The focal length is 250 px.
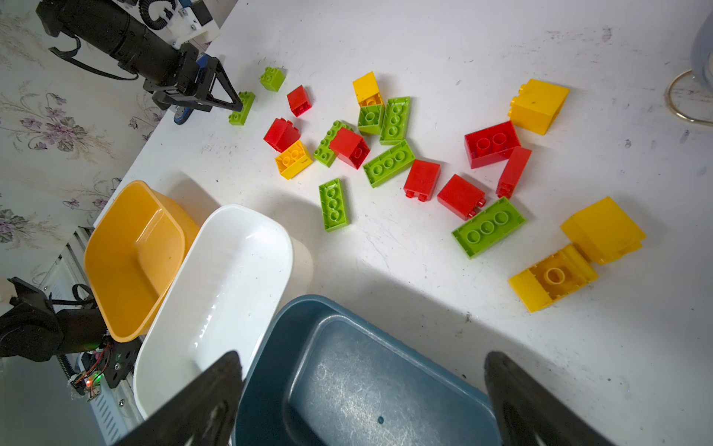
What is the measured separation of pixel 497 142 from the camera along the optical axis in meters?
0.274

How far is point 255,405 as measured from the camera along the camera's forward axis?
0.825 ft

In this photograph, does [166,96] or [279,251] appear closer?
[279,251]

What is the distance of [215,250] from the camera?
13.67 inches

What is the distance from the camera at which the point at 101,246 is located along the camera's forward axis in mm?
437

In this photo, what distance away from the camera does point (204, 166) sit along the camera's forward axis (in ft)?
1.569

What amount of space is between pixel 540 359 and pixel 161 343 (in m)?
0.429

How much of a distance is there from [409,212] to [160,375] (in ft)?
1.214

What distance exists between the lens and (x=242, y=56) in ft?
1.783

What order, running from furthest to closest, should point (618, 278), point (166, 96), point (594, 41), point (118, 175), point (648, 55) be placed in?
point (118, 175)
point (166, 96)
point (594, 41)
point (648, 55)
point (618, 278)

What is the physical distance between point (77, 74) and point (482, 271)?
0.822 m

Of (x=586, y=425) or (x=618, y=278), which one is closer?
(x=586, y=425)

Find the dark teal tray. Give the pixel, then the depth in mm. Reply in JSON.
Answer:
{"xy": [347, 386], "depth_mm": 267}

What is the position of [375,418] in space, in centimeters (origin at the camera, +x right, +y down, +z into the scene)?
(1.5, 18.5, 25.0)

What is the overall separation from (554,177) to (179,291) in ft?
1.505

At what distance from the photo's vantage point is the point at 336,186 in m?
0.345

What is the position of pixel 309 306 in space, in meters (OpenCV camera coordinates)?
(-0.053, 0.083, 0.258)

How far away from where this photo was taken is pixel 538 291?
0.709 ft
